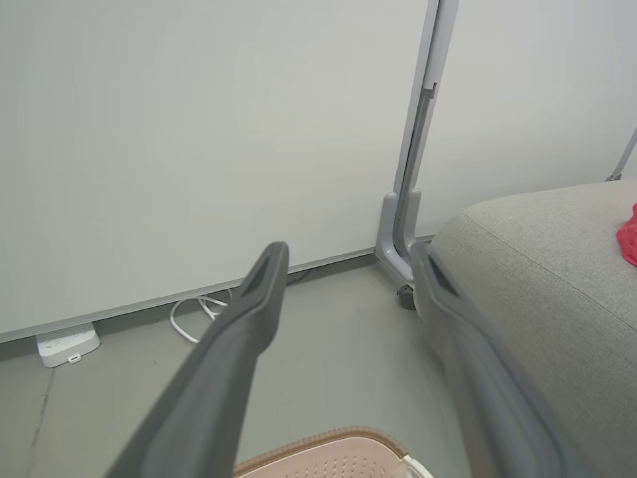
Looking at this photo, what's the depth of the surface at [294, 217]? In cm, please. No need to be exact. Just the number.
72

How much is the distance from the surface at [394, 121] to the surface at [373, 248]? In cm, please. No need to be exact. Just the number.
34

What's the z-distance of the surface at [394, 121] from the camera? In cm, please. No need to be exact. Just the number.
69

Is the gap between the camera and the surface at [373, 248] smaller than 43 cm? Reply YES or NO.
NO

